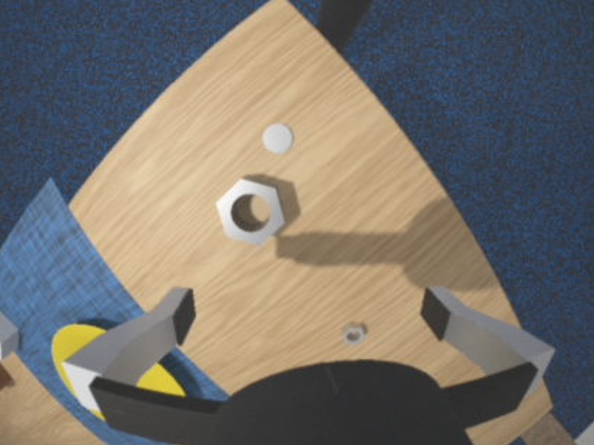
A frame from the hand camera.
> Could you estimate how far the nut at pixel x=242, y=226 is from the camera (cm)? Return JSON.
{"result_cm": 19.5}
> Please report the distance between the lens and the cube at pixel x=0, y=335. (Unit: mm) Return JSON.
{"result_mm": 213}
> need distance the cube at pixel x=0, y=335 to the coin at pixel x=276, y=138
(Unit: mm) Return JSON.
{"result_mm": 382}
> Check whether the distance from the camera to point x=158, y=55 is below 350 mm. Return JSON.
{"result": false}
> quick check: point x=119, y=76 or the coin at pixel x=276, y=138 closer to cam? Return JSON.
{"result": "coin at pixel x=276, y=138"}
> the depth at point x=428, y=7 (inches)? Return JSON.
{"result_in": 31.7}
